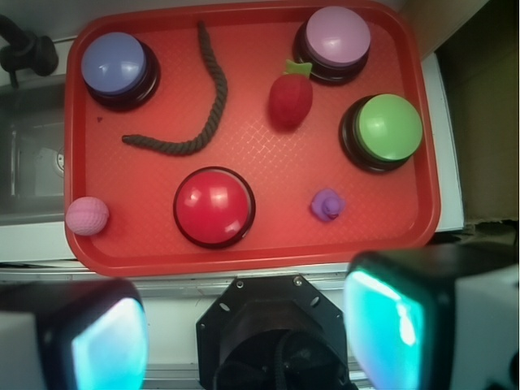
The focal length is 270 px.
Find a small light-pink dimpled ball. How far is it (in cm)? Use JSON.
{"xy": [87, 215], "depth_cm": 25.5}
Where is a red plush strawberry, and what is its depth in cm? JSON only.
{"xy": [291, 99], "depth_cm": 26.0}
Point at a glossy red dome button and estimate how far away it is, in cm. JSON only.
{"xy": [214, 205], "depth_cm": 25.0}
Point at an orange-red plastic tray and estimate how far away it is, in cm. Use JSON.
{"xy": [267, 252], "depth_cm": 27.8}
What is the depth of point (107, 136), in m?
0.294
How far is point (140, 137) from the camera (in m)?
0.289
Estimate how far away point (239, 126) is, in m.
0.295
